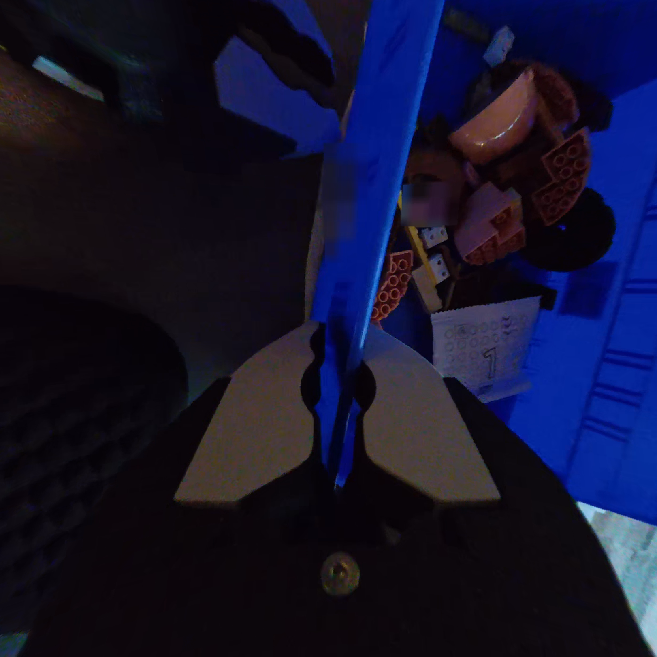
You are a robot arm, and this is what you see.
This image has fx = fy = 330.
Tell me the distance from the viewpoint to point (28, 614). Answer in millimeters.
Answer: 172 millimeters
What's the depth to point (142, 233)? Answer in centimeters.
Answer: 18.3 centimeters
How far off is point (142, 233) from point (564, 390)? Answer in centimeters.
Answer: 28.6 centimeters
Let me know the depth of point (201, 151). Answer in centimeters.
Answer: 11.7 centimeters
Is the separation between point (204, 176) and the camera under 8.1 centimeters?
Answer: no
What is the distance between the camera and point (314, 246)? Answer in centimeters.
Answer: 19.8 centimeters
